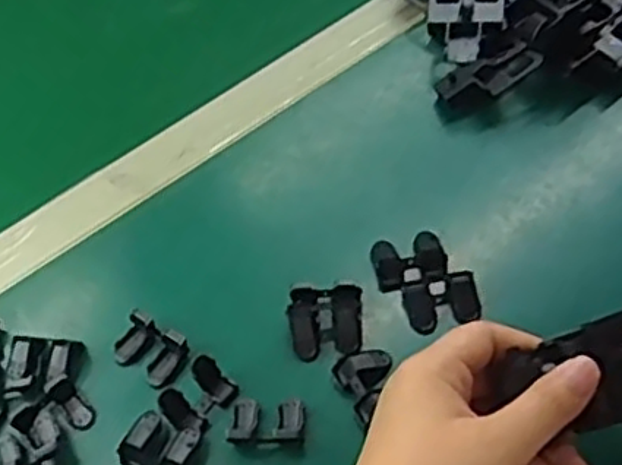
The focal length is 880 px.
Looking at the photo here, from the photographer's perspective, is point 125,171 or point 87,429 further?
point 125,171

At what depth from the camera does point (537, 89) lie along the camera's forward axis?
52.5cm

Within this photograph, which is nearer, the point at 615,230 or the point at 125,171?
the point at 615,230

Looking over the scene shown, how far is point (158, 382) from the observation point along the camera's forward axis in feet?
1.46

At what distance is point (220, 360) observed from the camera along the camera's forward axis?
1.458 feet

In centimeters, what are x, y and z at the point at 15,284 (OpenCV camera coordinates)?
(-17.2, 3.0, 49.9)

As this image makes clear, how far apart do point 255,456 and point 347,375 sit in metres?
0.06

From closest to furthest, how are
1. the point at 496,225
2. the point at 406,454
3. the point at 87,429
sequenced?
the point at 406,454
the point at 87,429
the point at 496,225

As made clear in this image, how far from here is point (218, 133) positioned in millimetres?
545

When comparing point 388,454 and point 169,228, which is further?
point 169,228

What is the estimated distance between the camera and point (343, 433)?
42.1 cm

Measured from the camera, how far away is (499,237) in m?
0.48

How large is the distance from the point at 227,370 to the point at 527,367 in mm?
147

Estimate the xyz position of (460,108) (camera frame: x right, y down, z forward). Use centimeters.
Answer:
(8.7, -7.2, 52.3)

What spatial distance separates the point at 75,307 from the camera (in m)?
0.48

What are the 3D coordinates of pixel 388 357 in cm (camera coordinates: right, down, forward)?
(3.9, 6.3, 44.1)

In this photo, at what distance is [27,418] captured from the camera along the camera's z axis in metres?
0.43

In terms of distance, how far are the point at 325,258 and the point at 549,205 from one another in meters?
0.13

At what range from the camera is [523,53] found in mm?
528

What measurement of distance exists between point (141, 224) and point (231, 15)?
19.97 inches

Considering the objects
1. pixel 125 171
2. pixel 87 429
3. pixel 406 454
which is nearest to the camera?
pixel 406 454

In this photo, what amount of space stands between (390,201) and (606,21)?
0.17 meters

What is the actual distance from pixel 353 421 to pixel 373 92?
0.22 m
